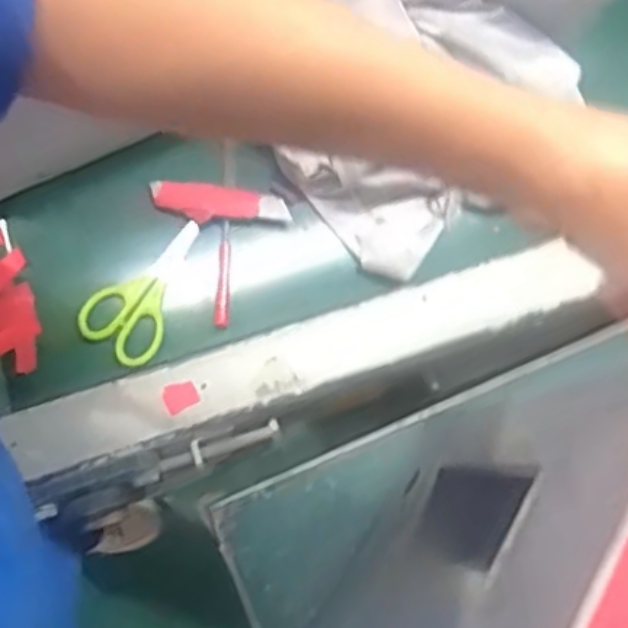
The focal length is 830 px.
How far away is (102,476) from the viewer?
0.546m

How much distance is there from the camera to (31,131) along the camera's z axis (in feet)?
1.783

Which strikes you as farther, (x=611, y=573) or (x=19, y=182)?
(x=19, y=182)

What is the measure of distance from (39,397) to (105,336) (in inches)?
2.31

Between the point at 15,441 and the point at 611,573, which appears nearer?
the point at 611,573

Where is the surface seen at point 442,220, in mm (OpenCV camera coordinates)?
(90, -69, 604)

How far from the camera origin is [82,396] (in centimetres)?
55.0

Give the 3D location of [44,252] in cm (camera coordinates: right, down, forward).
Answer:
(-19.2, -4.4, 57.0)

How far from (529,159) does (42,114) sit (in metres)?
0.392

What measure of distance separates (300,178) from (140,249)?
0.412 feet

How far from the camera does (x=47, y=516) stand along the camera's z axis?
542 mm

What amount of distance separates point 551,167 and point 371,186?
35.3 cm

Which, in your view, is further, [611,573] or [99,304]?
[99,304]

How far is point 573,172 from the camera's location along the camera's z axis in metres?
0.247

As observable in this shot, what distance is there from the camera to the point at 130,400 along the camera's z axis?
1.809 ft

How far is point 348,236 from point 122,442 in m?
0.212

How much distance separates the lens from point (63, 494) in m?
0.541

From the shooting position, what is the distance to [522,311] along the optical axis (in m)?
0.604

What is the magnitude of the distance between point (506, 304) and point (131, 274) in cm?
26.4

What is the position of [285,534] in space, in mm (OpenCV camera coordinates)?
(-21, 141, 565)

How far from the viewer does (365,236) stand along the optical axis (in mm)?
596
